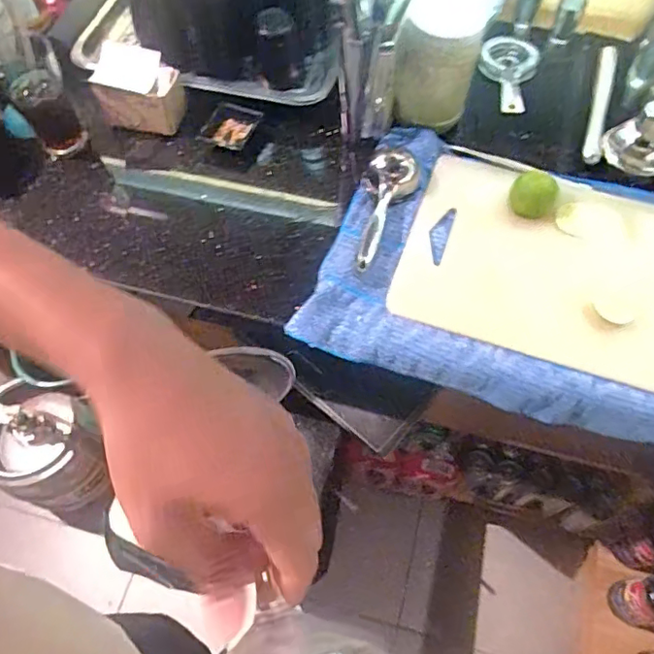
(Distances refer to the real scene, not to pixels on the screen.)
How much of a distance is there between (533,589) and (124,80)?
4.179 feet

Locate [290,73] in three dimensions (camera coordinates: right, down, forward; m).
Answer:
(-0.052, -0.366, 0.806)

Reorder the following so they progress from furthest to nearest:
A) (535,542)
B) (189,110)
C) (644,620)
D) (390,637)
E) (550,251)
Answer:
(535,542) → (390,637) → (644,620) → (189,110) → (550,251)

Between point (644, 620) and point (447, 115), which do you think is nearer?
point (447, 115)

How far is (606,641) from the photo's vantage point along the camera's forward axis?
1.118 metres

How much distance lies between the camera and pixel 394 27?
0.649 meters

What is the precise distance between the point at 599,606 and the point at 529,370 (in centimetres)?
85.2

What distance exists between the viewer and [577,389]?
0.591 m

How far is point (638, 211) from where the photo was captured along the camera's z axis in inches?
26.31

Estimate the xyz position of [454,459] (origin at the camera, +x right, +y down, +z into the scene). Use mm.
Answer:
(256, 266, 1124)

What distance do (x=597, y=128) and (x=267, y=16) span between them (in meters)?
0.457

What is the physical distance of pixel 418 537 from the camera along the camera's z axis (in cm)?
123.2

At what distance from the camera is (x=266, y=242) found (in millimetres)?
1147

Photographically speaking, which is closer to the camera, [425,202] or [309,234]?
[425,202]

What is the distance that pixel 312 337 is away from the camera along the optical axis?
2.060ft

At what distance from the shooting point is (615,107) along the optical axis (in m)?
0.763

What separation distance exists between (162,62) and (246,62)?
4.51 inches

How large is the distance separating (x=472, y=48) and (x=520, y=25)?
19.4 cm

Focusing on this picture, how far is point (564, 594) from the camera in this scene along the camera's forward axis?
1213 millimetres

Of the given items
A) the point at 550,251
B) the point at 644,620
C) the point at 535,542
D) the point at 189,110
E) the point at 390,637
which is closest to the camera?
the point at 550,251

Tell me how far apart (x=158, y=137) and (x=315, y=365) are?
0.392 metres

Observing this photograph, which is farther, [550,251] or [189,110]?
[189,110]

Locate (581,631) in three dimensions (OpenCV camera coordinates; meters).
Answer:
(0.530, 0.632, 1.163)
